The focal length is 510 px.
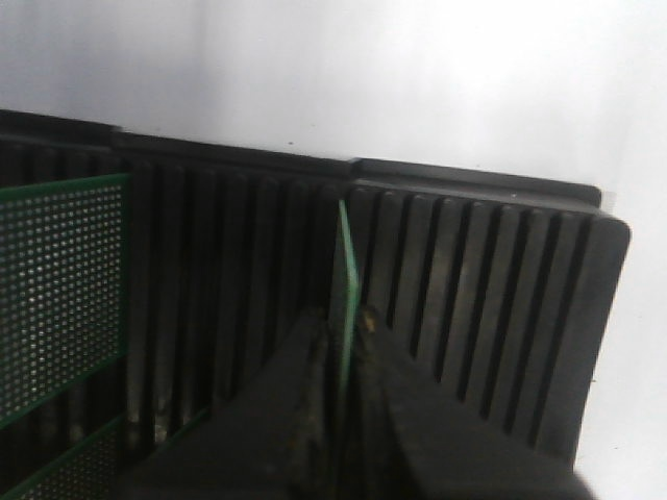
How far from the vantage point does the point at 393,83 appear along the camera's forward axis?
0.187 metres

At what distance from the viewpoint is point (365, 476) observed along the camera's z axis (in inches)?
3.35

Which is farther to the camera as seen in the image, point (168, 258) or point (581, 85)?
point (581, 85)

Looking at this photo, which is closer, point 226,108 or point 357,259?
point 357,259

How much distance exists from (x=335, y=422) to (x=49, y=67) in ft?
0.527

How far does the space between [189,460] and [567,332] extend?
14.1 cm

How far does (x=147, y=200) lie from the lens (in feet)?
0.513

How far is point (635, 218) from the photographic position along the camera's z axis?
7.72 inches

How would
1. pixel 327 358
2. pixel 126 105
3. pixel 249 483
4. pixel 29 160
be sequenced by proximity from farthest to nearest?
1. pixel 126 105
2. pixel 29 160
3. pixel 327 358
4. pixel 249 483

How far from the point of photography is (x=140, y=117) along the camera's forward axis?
7.33 inches

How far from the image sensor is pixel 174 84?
7.29 inches

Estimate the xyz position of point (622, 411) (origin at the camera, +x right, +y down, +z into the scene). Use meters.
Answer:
(0.116, 0.074, 0.207)

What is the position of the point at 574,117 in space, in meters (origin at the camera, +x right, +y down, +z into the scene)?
(0.089, -0.041, 0.190)

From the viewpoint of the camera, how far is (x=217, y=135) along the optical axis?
0.617 feet

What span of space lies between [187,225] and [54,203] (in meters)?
0.038

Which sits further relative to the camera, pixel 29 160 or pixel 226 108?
pixel 226 108

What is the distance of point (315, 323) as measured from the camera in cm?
11.6

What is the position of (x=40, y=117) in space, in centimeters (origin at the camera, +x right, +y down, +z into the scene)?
(-10.5, -3.9, 18.4)

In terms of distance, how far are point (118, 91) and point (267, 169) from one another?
2.59 inches

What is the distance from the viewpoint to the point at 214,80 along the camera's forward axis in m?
0.185

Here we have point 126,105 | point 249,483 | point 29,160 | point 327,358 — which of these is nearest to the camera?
point 249,483

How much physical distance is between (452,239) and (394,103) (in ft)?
0.190

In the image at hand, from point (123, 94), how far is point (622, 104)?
0.182 metres
